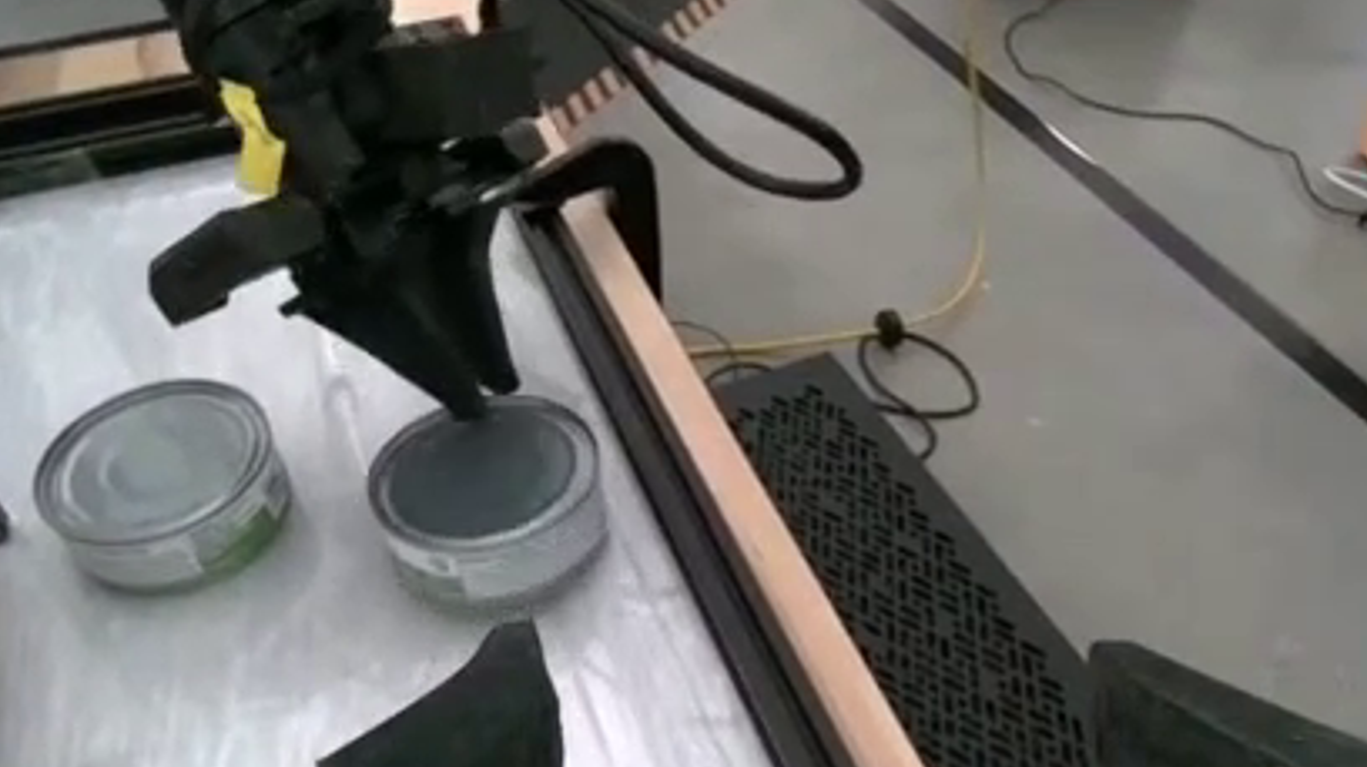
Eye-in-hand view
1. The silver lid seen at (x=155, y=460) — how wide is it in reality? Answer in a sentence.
I'd estimate 9 cm.
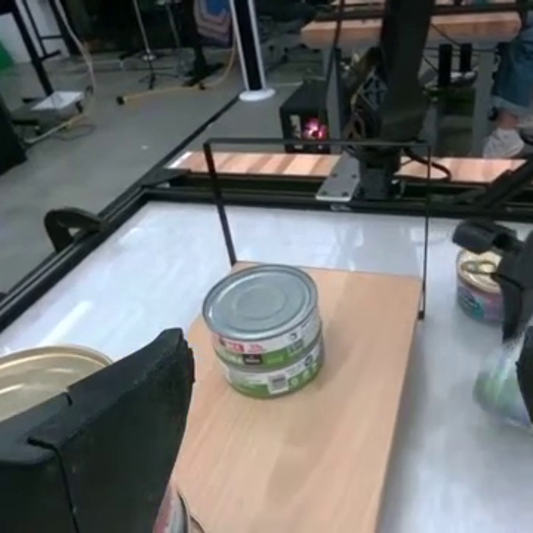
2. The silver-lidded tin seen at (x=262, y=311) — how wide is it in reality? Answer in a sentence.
I'd estimate 8 cm.
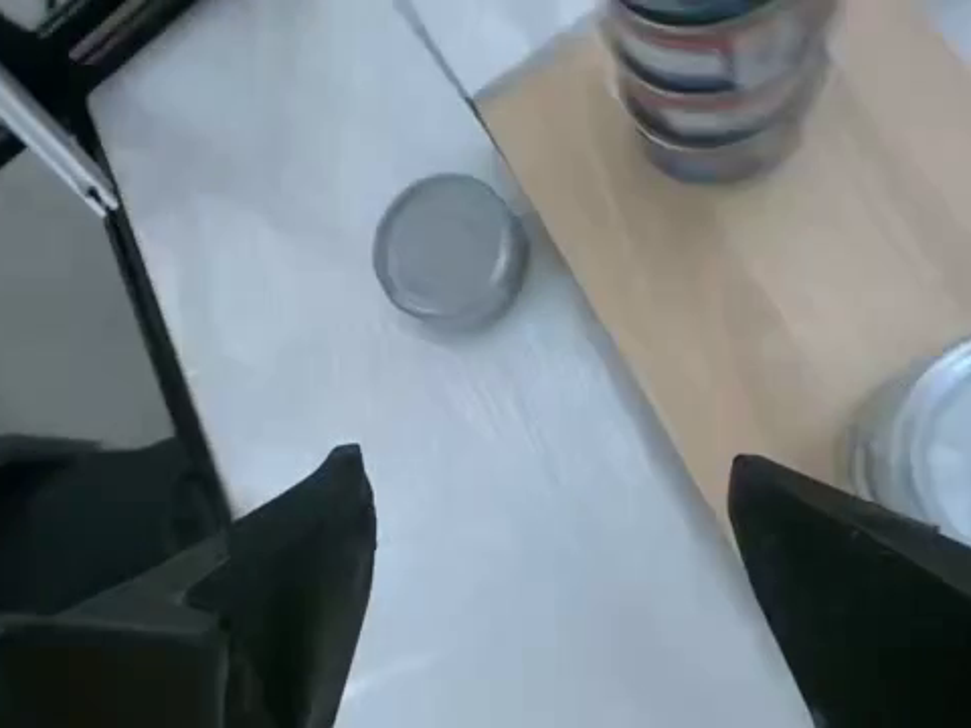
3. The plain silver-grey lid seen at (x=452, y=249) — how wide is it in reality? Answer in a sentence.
I'd estimate 9 cm.
